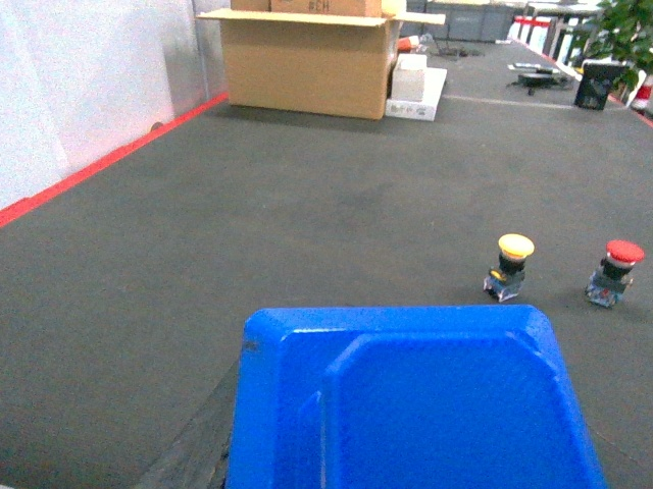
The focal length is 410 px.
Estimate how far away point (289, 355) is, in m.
0.07
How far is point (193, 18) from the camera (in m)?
1.13
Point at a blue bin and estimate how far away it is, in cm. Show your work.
Position in the image: (404, 397)
Endpoints: (237, 397), (574, 397)
Apparent size = 574 - 237 = 337 px
Real size ≈ 5.2 cm
Distance from the camera = focal length * real size / apparent size = 410 * 5.2 / 337 = 6.3 cm
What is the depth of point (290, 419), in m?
0.06
